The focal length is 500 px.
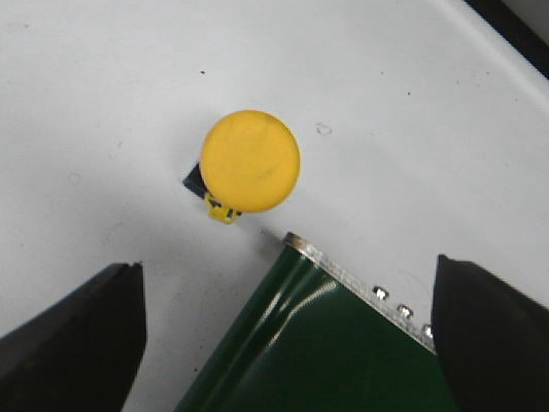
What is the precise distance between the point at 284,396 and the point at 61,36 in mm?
189

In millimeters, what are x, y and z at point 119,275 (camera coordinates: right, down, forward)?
(-31, 14, 105)

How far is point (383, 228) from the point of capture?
281 millimetres

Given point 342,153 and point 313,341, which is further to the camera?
point 342,153

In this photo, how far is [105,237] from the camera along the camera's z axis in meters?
0.245

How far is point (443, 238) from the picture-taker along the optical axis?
0.951 ft

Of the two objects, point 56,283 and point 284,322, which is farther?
point 56,283

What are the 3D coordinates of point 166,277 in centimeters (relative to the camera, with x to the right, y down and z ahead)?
(-5.3, 3.5, 25.2)

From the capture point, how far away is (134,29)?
0.813 feet

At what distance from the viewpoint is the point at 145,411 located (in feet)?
0.819

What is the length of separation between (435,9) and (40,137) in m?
0.225

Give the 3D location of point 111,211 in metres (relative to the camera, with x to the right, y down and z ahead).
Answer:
(-0.078, 0.003, 0.246)

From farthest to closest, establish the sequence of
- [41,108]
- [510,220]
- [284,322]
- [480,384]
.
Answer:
[510,220], [41,108], [284,322], [480,384]

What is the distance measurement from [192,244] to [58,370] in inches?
6.91

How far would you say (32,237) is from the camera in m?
0.237

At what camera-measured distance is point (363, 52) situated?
0.910ft

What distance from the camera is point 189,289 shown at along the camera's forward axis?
25.5cm

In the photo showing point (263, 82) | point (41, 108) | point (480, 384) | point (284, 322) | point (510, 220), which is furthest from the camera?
point (510, 220)

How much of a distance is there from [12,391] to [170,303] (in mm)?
186

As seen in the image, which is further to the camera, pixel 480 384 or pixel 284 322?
pixel 284 322

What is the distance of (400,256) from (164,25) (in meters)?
0.176

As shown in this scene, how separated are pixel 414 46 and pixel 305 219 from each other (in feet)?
0.391

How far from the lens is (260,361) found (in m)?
0.192
